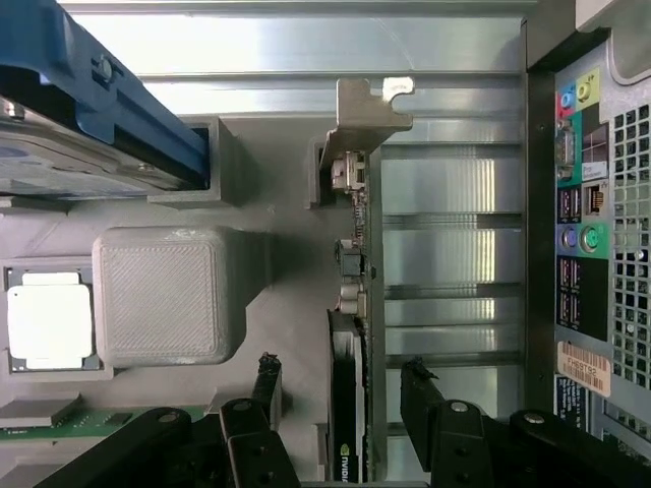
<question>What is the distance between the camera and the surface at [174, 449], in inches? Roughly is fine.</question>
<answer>3 in, roughly.</answer>
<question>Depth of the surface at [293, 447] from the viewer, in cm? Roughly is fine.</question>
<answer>About 22 cm from the camera.</answer>
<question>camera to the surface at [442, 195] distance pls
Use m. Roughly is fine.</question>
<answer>Maybe 0.23 m.</answer>
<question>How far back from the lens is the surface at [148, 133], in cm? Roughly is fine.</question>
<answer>It's about 12 cm away.</answer>
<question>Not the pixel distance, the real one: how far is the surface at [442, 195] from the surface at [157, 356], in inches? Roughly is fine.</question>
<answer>Best guess: 7 in.</answer>
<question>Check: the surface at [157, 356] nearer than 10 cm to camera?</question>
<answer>yes</answer>
